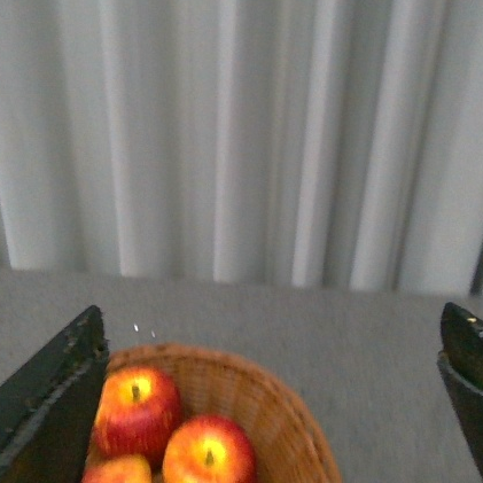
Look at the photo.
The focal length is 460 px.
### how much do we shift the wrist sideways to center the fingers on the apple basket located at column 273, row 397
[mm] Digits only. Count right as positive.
34

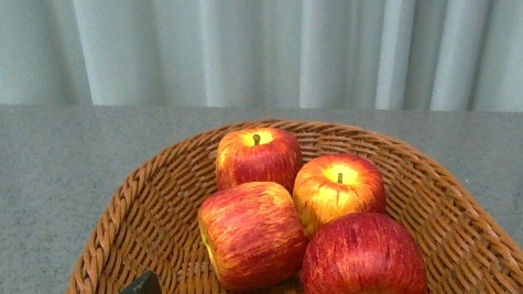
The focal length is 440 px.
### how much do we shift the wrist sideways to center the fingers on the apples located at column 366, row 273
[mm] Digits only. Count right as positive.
26

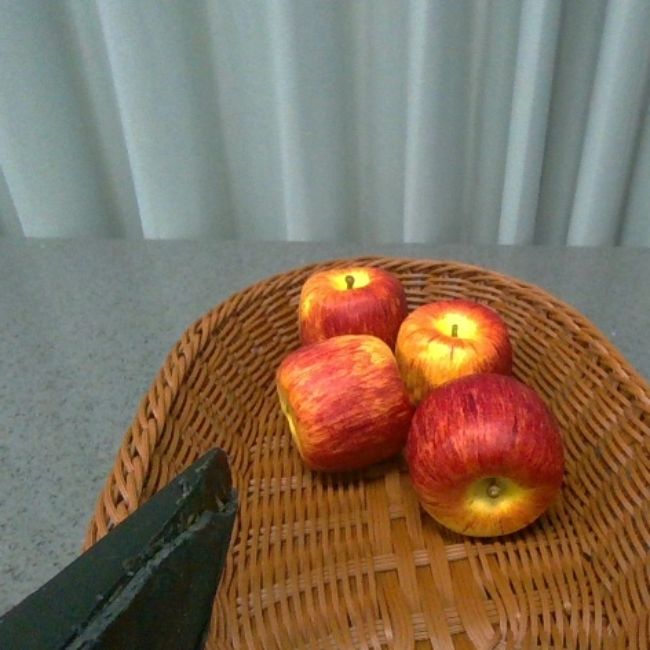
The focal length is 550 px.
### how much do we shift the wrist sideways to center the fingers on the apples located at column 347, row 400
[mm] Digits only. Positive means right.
-34

